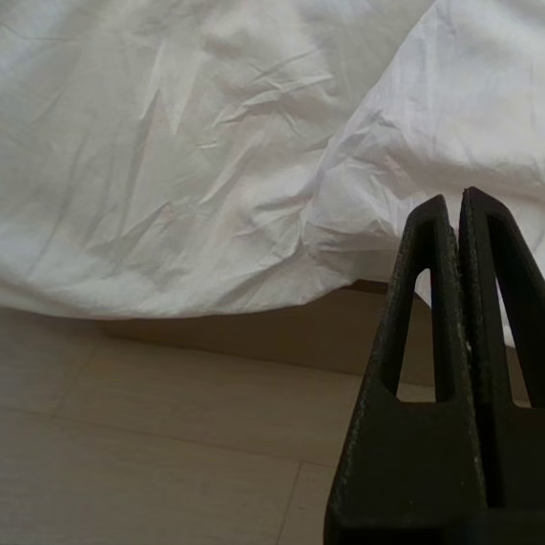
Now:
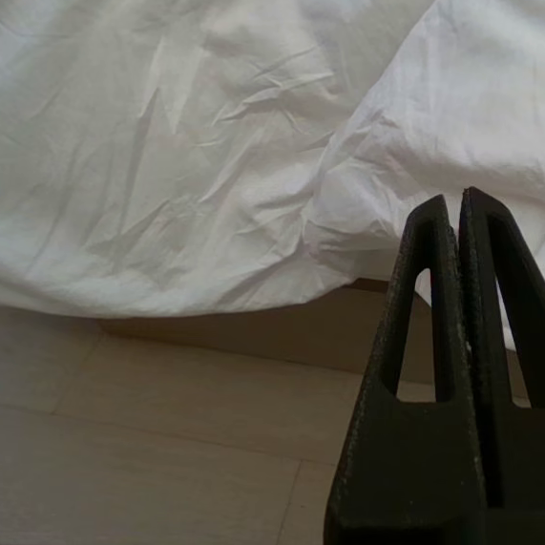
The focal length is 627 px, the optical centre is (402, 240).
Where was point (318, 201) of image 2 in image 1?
[317, 202]
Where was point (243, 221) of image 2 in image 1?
[243, 223]
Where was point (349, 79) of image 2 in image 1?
[349, 81]
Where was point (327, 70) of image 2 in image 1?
[327, 72]
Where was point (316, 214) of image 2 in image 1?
[315, 215]
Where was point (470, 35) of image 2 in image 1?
[467, 36]
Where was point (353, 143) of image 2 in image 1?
[352, 144]
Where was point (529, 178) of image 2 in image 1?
[526, 176]
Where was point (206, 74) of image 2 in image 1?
[207, 77]
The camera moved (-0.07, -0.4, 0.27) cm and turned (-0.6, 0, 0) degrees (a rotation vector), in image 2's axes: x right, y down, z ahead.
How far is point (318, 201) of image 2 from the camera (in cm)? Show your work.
Same point in image 1: (317, 202)
Lens distortion: small
With the camera's turn undone = (317, 202) rotated by (0.6, 0, 0) degrees = (317, 195)
Shift in y = 195 - 201 = -6 px, too small to triangulate
Depth ≈ 39.2 cm
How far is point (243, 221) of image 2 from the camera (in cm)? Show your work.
Same point in image 1: (243, 223)
Lens distortion: small
With the camera's turn undone = (243, 223) rotated by (0.6, 0, 0) degrees = (243, 216)
Shift in y = 216 - 221 = -5 px, too small to triangulate
Depth ≈ 46.0 cm
